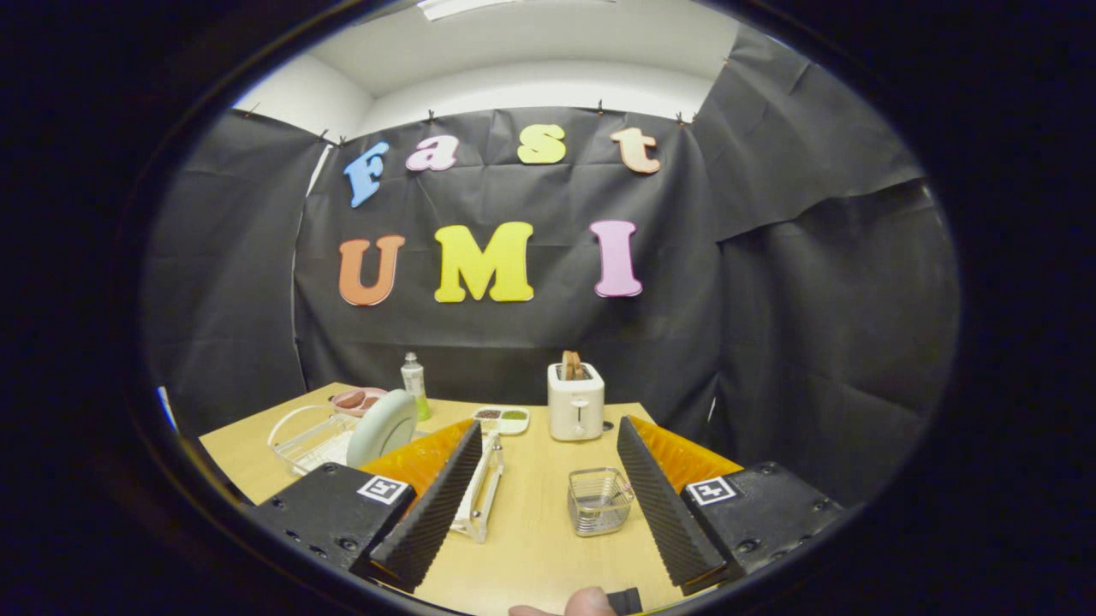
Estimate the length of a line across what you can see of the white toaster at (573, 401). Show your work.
Physical size ≈ 12.3 cm
Edge pixels: (548, 402), (603, 401)
Apparent size = √((603 - 548)² + (402 - 401)²) = 55 px
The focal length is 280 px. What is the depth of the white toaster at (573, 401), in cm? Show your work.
Distance from the camera = focal length × physical size / apparent size = 280 × 12.3 / 55 = 62.6 cm
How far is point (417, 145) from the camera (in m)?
0.870
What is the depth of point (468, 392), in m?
0.912
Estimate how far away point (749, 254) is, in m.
0.739
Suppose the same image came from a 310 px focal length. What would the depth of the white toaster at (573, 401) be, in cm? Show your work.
Distance from the camera = focal length × physical size / apparent size = 310 × 12.3 / 55 = 69.3 cm
